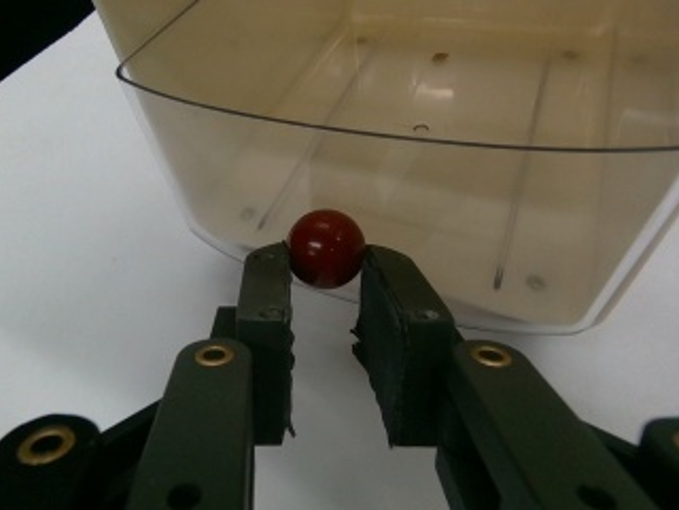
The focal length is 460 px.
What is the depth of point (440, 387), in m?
0.07
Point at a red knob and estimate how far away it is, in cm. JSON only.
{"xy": [325, 247], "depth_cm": 10.2}
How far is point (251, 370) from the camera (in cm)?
6.7
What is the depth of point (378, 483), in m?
0.12
